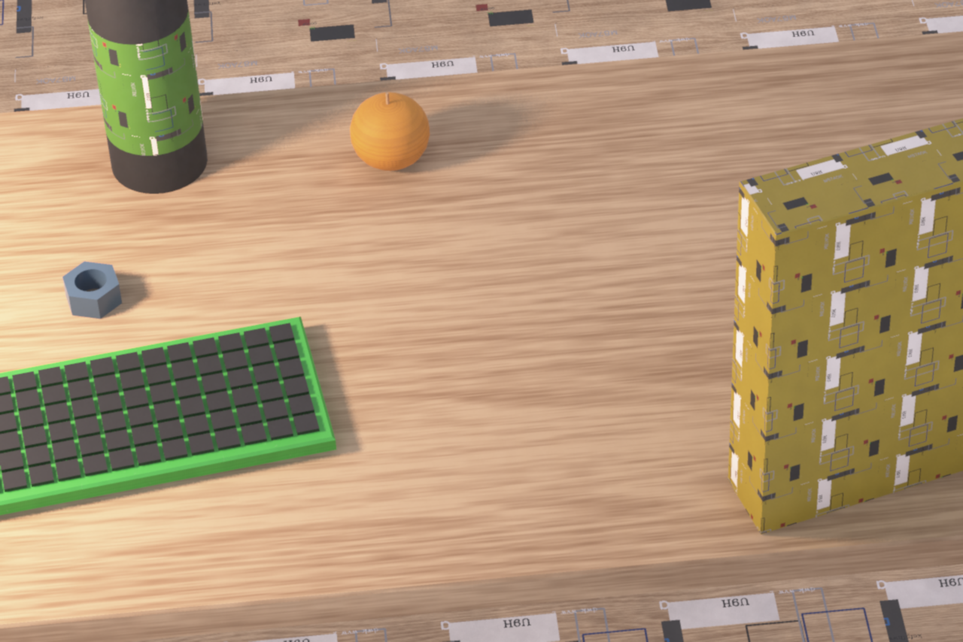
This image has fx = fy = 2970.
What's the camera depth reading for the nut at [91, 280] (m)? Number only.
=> 2.24
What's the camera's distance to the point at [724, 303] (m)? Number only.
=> 2.21
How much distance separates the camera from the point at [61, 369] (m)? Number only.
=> 2.16
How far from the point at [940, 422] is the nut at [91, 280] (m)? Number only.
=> 0.65
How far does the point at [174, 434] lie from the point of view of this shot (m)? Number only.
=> 2.11
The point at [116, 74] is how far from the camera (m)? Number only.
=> 2.24
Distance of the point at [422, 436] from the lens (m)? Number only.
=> 2.12
